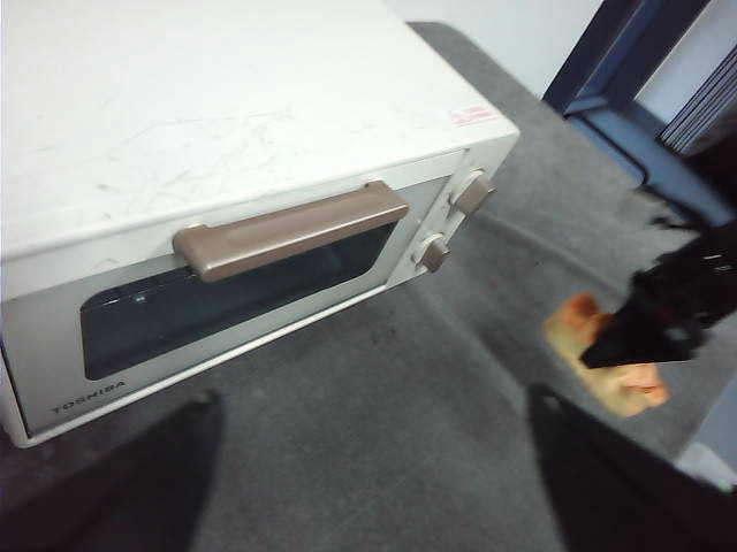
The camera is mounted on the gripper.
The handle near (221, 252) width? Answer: It's about 1.0 in across.
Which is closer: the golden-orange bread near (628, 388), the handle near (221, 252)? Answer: Should be the handle.
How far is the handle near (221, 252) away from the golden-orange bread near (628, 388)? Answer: The distance is about 14.1 in.
